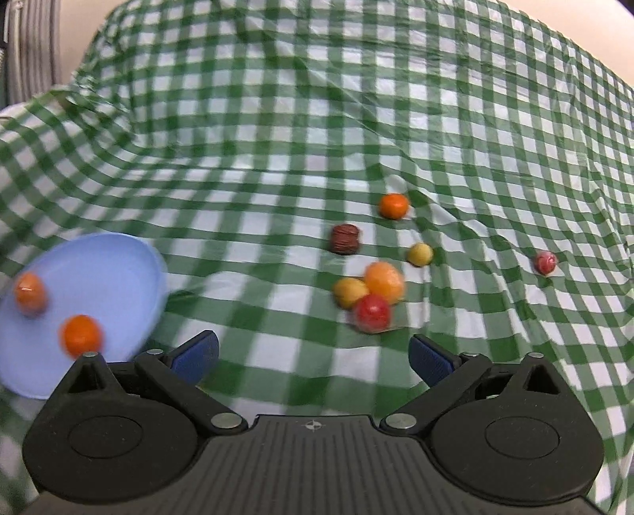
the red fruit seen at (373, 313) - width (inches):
1
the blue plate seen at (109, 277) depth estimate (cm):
24
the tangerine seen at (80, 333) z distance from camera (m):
0.16
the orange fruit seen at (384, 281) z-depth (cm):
24
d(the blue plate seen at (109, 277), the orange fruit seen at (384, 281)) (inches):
10
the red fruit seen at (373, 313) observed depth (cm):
22
